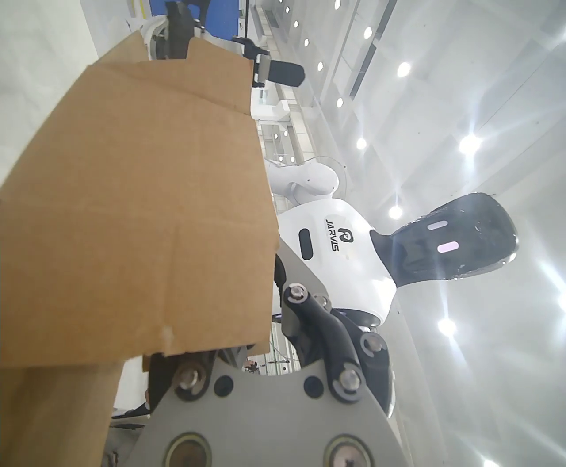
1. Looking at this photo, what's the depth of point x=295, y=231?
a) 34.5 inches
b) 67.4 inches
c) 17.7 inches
c
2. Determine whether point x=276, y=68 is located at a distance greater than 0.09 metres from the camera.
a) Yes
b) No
a
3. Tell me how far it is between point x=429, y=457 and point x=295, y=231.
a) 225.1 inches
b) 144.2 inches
a
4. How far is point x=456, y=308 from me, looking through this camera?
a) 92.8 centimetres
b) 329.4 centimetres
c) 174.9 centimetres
b
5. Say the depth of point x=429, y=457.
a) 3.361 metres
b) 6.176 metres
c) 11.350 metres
a
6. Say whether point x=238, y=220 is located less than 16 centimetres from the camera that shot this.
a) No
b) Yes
b
